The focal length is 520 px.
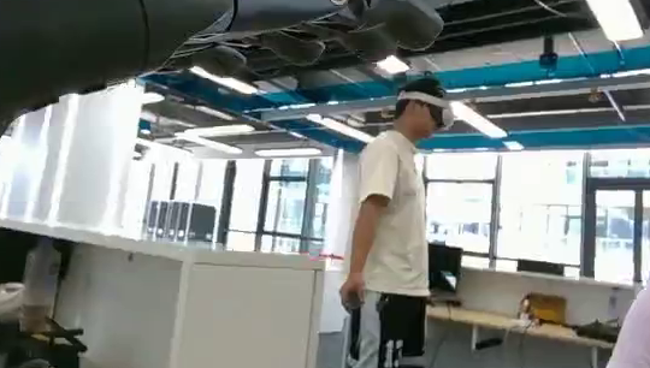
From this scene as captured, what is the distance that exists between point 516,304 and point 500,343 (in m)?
0.308

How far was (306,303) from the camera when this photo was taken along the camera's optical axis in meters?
0.633

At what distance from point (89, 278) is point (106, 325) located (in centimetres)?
11.5

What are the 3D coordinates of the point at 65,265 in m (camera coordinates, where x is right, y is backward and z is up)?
(-0.537, -1.049, -0.168)

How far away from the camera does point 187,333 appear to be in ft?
1.686

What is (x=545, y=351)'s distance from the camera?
8.036 ft

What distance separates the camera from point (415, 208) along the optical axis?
6.481 ft

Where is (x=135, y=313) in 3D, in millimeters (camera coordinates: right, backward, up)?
(-329, -888, -224)

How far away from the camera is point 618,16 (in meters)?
2.885

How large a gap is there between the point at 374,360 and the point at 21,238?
1287mm

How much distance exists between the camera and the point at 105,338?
92.5cm

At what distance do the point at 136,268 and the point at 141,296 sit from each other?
51 mm

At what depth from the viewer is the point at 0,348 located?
62.1cm

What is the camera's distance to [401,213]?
1927 millimetres

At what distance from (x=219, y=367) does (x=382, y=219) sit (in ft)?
4.589

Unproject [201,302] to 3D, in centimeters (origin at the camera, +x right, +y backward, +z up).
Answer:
(-12.6, -52.3, -12.0)

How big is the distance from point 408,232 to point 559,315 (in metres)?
1.187

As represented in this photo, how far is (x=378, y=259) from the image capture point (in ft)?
6.241
